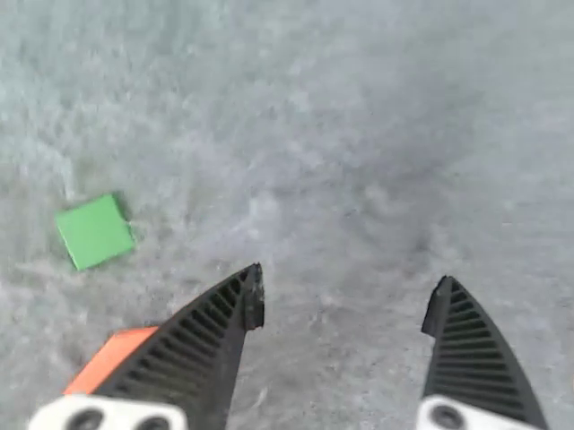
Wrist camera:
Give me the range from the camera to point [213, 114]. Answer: Point [213, 114] sits about 0.264 m away.
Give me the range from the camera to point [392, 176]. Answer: Point [392, 176] sits about 0.297 m away.
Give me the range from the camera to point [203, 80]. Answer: Point [203, 80] sits about 0.261 m away.
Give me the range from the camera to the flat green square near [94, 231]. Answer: The flat green square near [94, 231] sits about 0.250 m away.
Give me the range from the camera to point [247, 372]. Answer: Point [247, 372] sits about 0.279 m away.
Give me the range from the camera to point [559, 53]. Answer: Point [559, 53] sits about 0.328 m away.
